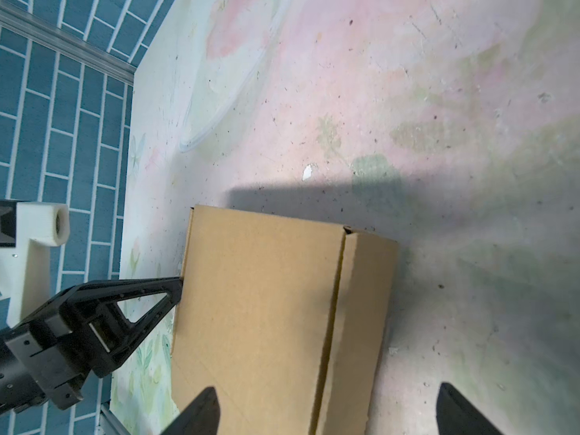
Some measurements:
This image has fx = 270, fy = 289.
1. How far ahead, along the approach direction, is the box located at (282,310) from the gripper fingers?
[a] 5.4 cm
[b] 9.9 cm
a
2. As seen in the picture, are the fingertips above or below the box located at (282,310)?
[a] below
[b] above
a
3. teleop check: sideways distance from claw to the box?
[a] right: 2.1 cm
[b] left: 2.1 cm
b
